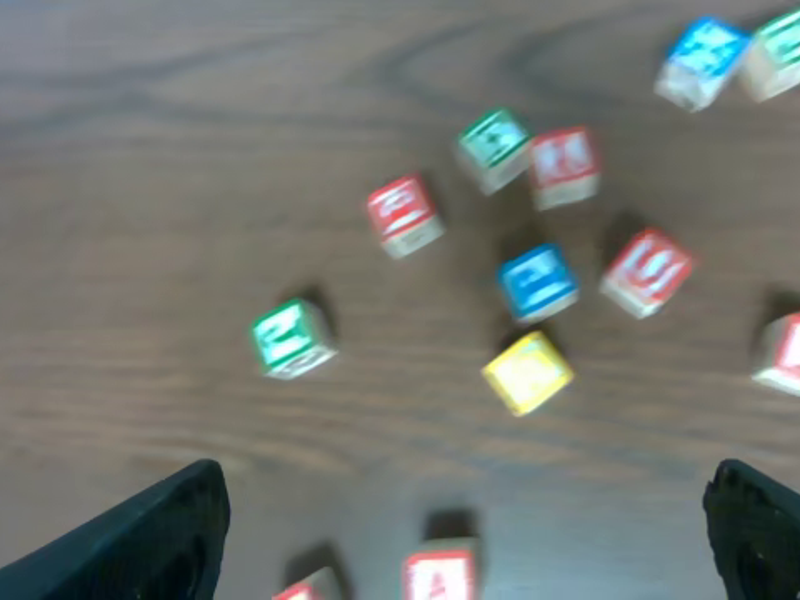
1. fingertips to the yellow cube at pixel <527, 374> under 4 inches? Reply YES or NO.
NO.
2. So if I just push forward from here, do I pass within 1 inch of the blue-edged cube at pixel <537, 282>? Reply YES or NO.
NO.
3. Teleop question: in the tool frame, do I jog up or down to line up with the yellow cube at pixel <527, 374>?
The gripper should go down.
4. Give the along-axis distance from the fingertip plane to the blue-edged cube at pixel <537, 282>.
Something like 7.2 inches.
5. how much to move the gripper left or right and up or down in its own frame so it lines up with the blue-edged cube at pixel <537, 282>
It's 1.5 inches right and 1.6 inches down.
